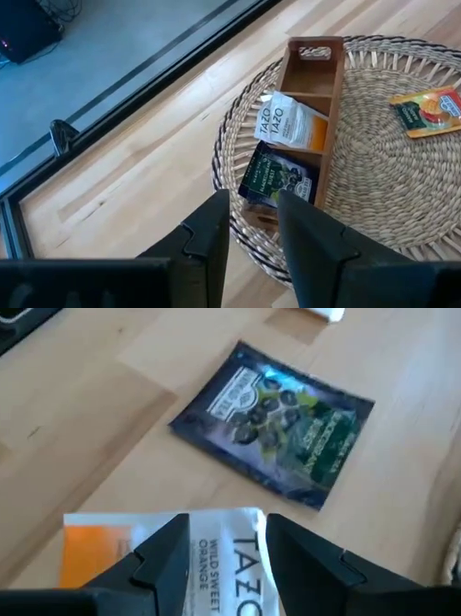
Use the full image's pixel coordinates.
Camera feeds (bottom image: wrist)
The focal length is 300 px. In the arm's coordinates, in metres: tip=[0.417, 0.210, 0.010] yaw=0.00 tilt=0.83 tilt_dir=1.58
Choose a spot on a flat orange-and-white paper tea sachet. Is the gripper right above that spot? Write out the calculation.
Flat orange-and-white paper tea sachet: pixel (221, 570)
Where the gripper would land: (232, 531)
Error right in the picture ≈ -0.004 m
Error up in the picture ≈ -0.014 m
Picture right, in the arm's axes = (cos(yaw), sin(yaw)) = (cos(0.00), sin(0.00)) = (1.000, 0.000)
Picture up, in the arm's axes = (-sin(yaw), cos(yaw)) = (0.000, 1.000)
Move = error right × picture right + error up × picture up = -0.004 × (1.000, 0.000) + (-0.014) × (0.000, 1.000) = (-0.004, -0.014) m
Target = tip + move = (0.417, 0.210) + (-0.004, -0.014) = (0.413, 0.196) m
Length of the move = √((-0.004)² + (-0.014)²) = 0.015 m
Lined up (within 0.02 m)? 0.015 < 0.02, so yes
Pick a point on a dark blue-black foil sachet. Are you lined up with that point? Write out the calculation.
Dark blue-black foil sachet: pixel (278, 424)
Where the gripper would land: (232, 531)
Error right in the picture ≈ 0.023 m
Error up in the picture ≈ 0.051 m
Picture right, in the arm's axes = (cos(yaw), sin(yaw)) = (cos(0.00), sin(0.00)) = (1.000, 0.000)
Picture up, in the arm's axes = (-sin(yaw), cos(yaw)) = (0.000, 1.000)
Move = error right × picture right + error up × picture up = 0.023 × (1.000, 0.000) + 0.051 × (0.000, 1.000) = (0.023, 0.051) m
Target = tip + move = (0.417, 0.210) + (0.023, 0.051) = (0.440, 0.261) m
Length of the move = √(0.023² + 0.051²) = 0.056 m
Lined up (within 0.02 m)? 0.056 ≥ 0.02, so no
